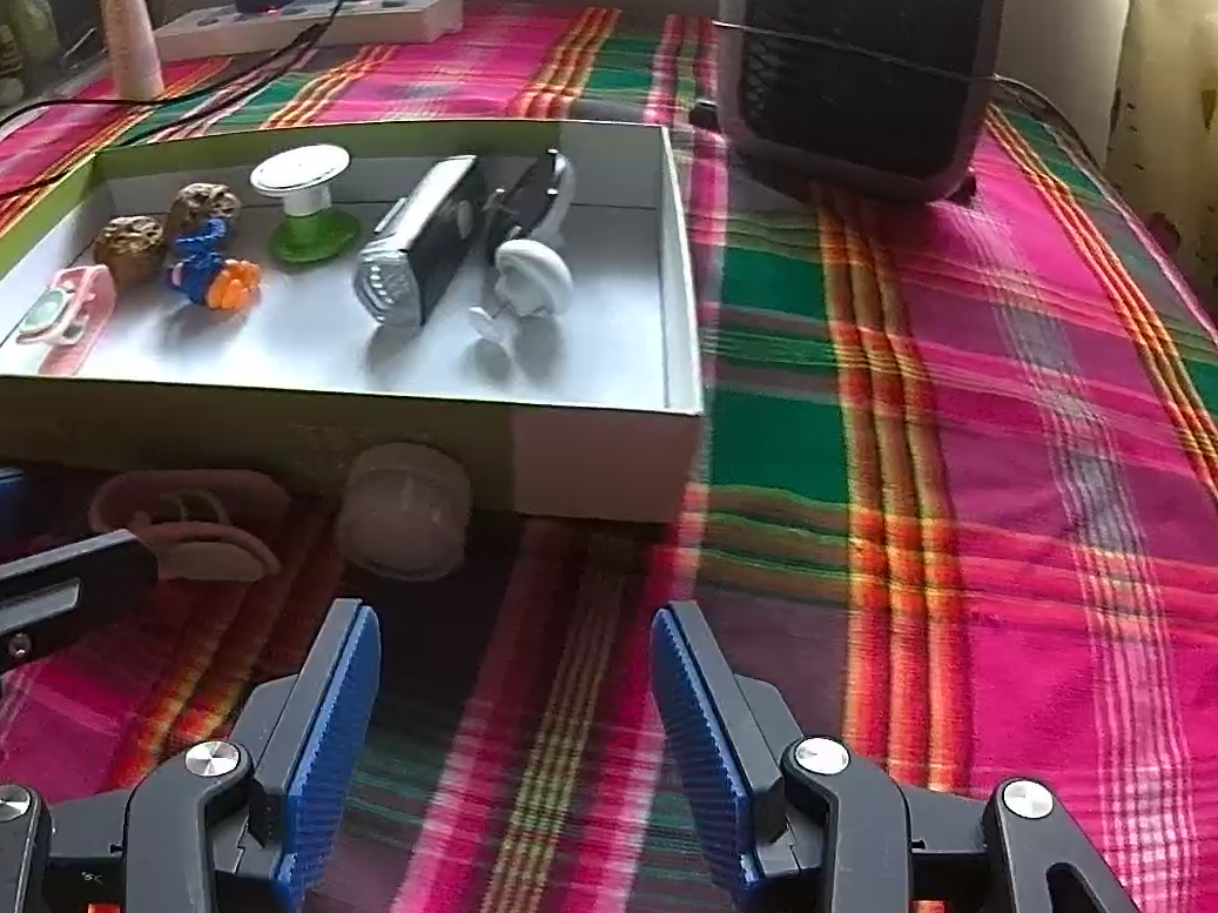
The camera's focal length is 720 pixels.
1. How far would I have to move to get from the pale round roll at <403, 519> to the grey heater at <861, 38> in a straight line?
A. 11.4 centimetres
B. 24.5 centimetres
B. 24.5 centimetres
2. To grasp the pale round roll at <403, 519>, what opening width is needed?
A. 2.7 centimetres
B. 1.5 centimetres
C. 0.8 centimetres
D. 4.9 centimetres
A. 2.7 centimetres
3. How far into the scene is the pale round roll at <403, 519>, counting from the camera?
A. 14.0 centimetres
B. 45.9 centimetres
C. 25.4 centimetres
A. 14.0 centimetres
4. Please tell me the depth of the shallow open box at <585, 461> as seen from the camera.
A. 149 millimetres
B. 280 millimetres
A. 149 millimetres
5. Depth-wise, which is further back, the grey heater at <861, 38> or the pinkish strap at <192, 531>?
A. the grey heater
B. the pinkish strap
A. the grey heater
